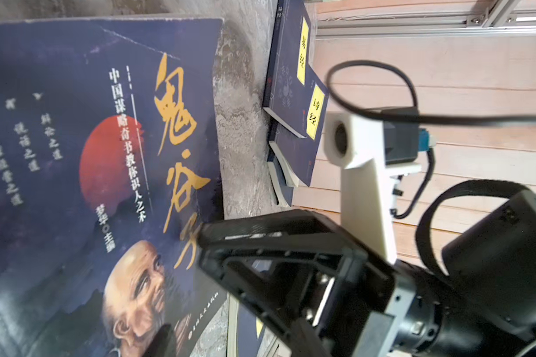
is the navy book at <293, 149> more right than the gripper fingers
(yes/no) yes
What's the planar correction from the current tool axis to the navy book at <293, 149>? Shift 8.9 cm right and 9.3 cm down.
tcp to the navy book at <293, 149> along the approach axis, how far The navy book at <293, 149>: 34.6 cm.
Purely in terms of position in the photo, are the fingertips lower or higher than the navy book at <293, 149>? The fingertips are lower in the photo.
